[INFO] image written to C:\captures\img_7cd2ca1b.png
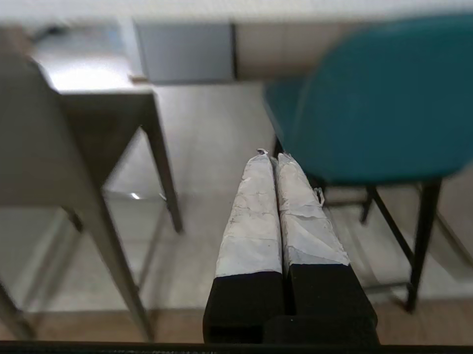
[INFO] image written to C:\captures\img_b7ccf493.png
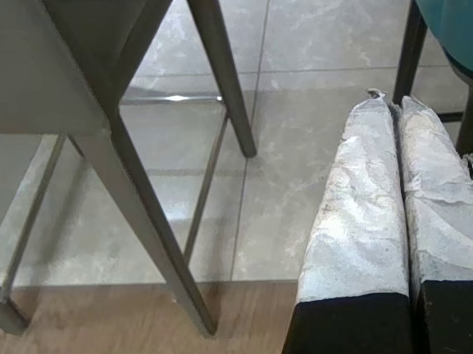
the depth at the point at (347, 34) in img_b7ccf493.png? Along the camera's viewing axis, the point at (347, 34) in img_b7ccf493.png is 148.8 cm out.
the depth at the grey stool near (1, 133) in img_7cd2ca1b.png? The estimated depth of the grey stool near (1, 133) in img_7cd2ca1b.png from the camera is 48.4 cm.
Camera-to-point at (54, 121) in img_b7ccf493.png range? The camera depth at the point at (54, 121) in img_b7ccf493.png is 58.8 cm.
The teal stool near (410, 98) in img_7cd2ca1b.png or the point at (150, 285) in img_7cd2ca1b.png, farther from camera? Comparing the point at (150, 285) in img_7cd2ca1b.png and the teal stool near (410, 98) in img_7cd2ca1b.png, the more distant object is the point at (150, 285) in img_7cd2ca1b.png.
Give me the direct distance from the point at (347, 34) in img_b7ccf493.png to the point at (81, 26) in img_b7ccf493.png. distance from the point at (347, 34) in img_b7ccf493.png to the point at (81, 26) in img_b7ccf493.png is roughly 100.0 cm
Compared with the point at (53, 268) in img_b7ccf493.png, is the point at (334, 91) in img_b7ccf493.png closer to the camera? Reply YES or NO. NO.
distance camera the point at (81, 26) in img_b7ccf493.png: From where the picture was taken, the point at (81, 26) in img_b7ccf493.png is about 65.0 cm away.
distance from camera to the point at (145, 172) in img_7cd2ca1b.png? The distance from the camera to the point at (145, 172) in img_7cd2ca1b.png is 156.4 cm.
